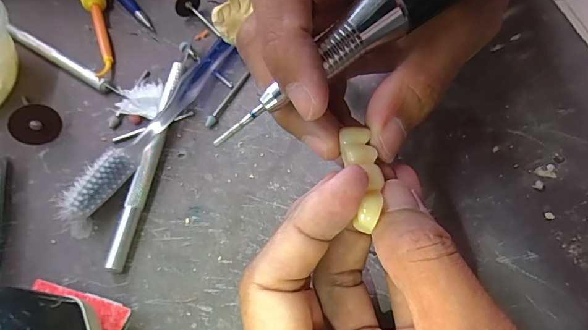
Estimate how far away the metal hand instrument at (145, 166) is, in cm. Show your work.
Opposite edges: (181, 61), (113, 272)
True span ≈ 11.0 cm
Span in the image = sqrt((181 - 113)^2 + (272 - 61)^2) = 222 px
Focal length ≈ 400 px
Depth = focal length * true span / span in the image = 400 * 11.0 / 222 = 19.8 cm
